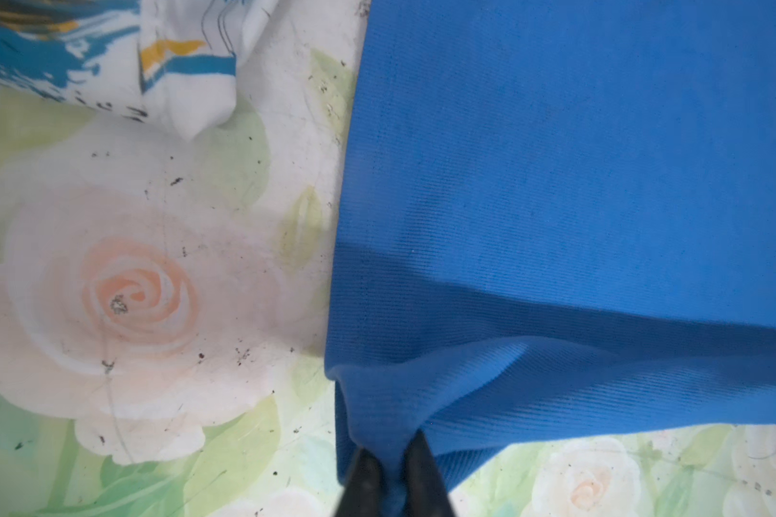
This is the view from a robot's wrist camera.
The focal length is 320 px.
Q1. State whether the blue cloth at pixel <598, 266> appears left or right of the gripper. Use a full sentence.
A1. Horizontally, the blue cloth at pixel <598, 266> is offset from the gripper to the right.

Q2. Give the up/down error between the gripper's forward axis and the blue cloth at pixel <598, 266>, measured in the wrist camera view. Report lengths in millimetres. Use a full sentence.
A2. The gripper's vertical error to the blue cloth at pixel <598, 266>, expressed in its own frame, is 12 mm up.

Q3. Distance the end effector must still advance to draw level with the blue cloth at pixel <598, 266> in millimetres? Use a full sentence.
A3. Ignoring sideways offset, the blue cloth at pixel <598, 266> is ahead of the fingertips along the gripper's axis by 90 mm.

